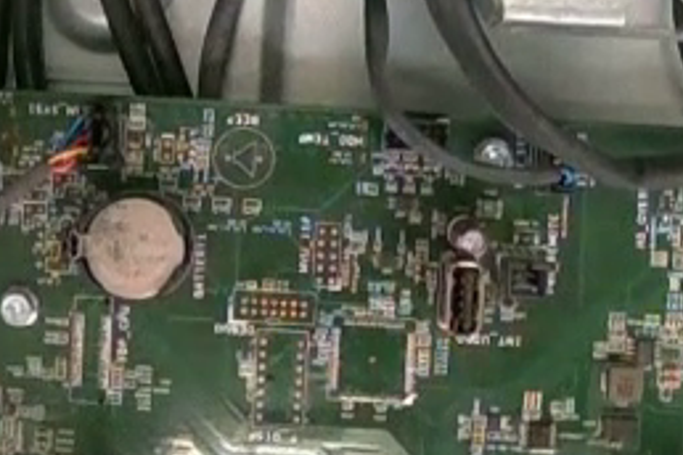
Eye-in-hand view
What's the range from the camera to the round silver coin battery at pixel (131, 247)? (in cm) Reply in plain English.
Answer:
The round silver coin battery at pixel (131, 247) has a depth from the camera of 20.7 cm.
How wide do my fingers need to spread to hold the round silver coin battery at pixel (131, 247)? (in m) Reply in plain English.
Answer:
The span of the round silver coin battery at pixel (131, 247) from edge to edge is 0.022 m.
